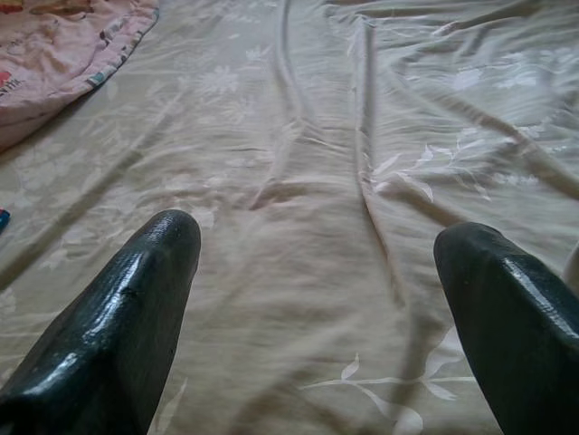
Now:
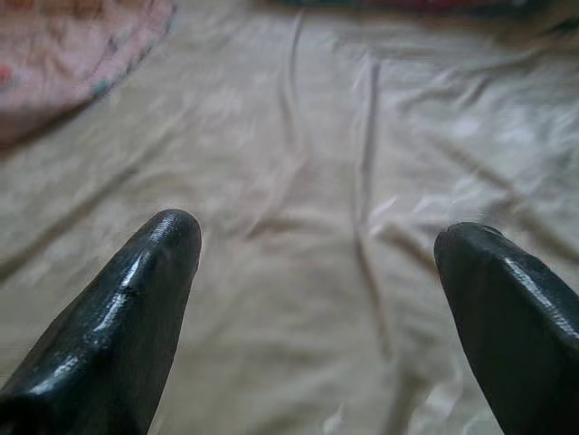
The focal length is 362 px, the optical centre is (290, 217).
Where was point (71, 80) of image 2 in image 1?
[68, 75]
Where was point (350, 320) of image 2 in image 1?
[360, 274]
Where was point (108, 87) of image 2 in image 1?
[105, 77]
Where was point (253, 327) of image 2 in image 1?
[265, 290]
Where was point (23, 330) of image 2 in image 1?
[48, 312]
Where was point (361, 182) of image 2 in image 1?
[362, 143]
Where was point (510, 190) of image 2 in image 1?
[515, 135]
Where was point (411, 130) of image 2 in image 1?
[409, 88]
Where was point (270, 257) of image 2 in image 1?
[277, 223]
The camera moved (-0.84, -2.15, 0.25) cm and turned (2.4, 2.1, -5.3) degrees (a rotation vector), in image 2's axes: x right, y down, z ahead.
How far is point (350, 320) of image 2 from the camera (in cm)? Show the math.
In image 1: (360, 274)
Lens distortion: small
Without the rotation = (360, 274) rotated by (-2.4, -2.1, 5.3) degrees = (341, 295)
Disparity in y = 295 − 320 = -25 px
Pixels from centre = 295 − 217 = 78 px
Depth = (focal length × move down − pixels from centre × move ahead) / disparity = (362 × (-2.15) − 78 × 0.25) / (-25) = (-778.3 − 19.5) / (-25) = -797.8 / (-25) = 31.9 cm
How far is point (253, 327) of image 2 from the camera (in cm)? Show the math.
In image 1: (265, 290)
Lens distortion: small
Without the rotation = (265, 290) rotated by (-2.4, -2.1, 5.3) degrees = (244, 303)
Disparity in y = 303 − 327 = -24 px
Pixels from centre = 303 − 217 = 86 px
Depth = (focal length × move down − pixels from centre × move ahead) / disparity = (362 × (-2.15) − 86 × 0.25) / (-24) = (-778.3 − 21.5) / (-24) = -799.8 / (-24) = 33.3 cm
